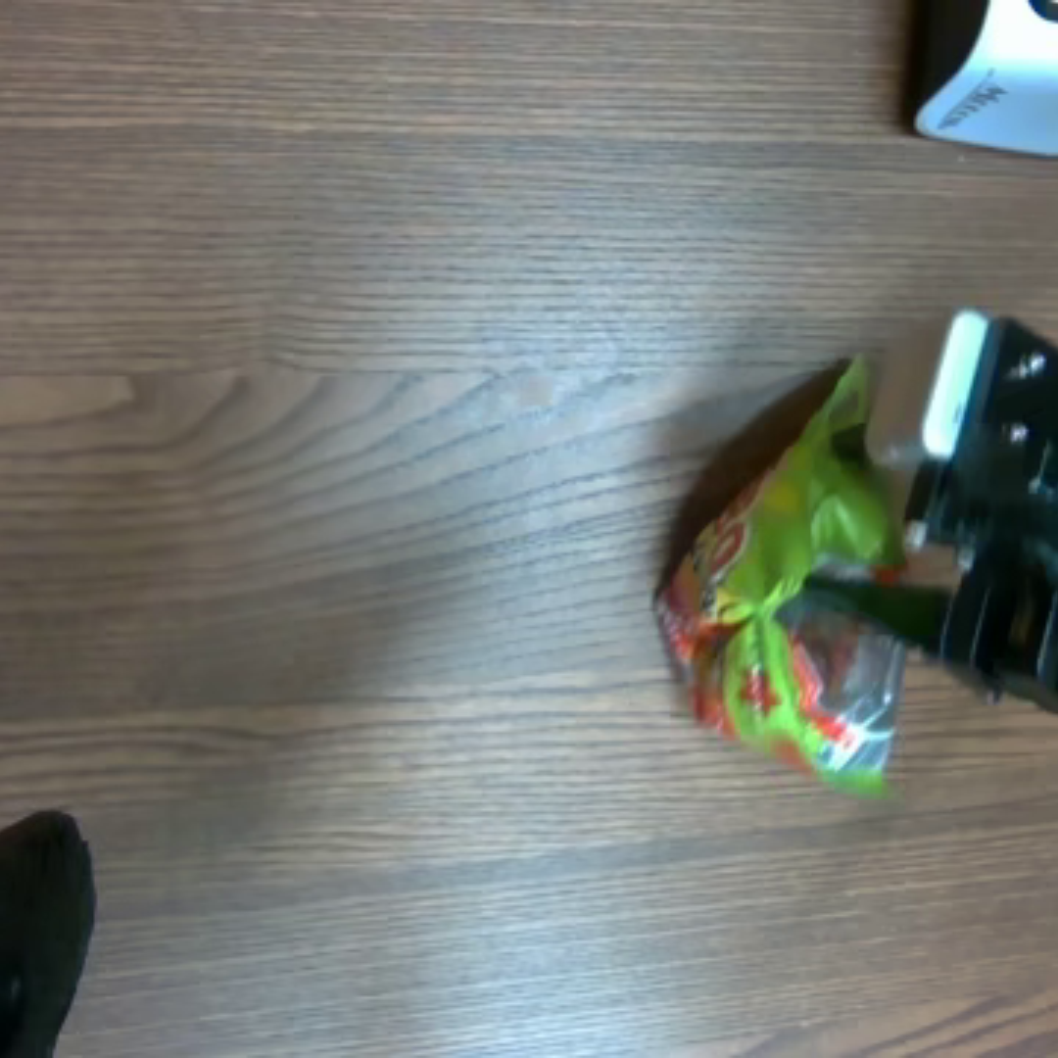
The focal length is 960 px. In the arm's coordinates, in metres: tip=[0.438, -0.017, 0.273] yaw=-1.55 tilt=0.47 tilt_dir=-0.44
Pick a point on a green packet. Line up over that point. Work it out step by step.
Green packet: at (789, 665)
Going straight down, the gripper lands at: (421, 590)
Gap right in the image ≈ 0.126 m
Gap up in the image ≈ -0.023 m
Image right, in the arm's axes = (cos(yaw), sin(yaw)) = (cos(-1.55), sin(-1.55)) = (0.021, -1.000)
Image up, in the arm's axes = (-sin(yaw), cos(yaw)) = (1.000, 0.021)
Move = gap right * image right + gap up * image up = 0.126 * (0.021, -1.000) + (-0.023) * (1.000, 0.021) = (-0.020, -0.126) m
Target = tip + move = (0.438, -0.017) + (-0.020, -0.126) = (0.418, -0.143) m
Distance to move = sqrt((-0.020)^2 + (-0.126)^2) = 0.128 m
Already lined up (within 0.02 m)? 0.128 >= 0.02, so no
